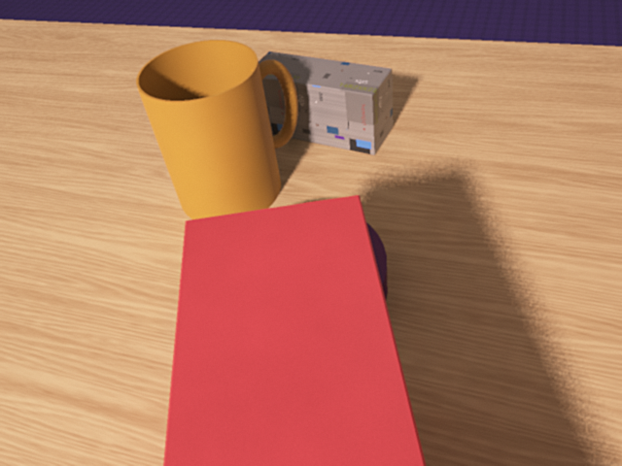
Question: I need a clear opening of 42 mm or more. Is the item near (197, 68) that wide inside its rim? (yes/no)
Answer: Yes

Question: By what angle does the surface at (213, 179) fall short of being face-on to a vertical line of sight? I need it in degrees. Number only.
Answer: 90

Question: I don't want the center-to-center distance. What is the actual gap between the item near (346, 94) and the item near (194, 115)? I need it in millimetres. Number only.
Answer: 16

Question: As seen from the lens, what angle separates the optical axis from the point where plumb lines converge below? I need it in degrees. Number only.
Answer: 46

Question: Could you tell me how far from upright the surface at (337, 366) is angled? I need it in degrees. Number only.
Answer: 90

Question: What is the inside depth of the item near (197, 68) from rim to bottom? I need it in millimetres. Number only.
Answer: 103

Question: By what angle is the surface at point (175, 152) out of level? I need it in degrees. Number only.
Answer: 90

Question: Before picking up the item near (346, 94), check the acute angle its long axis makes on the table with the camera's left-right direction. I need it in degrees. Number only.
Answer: 27

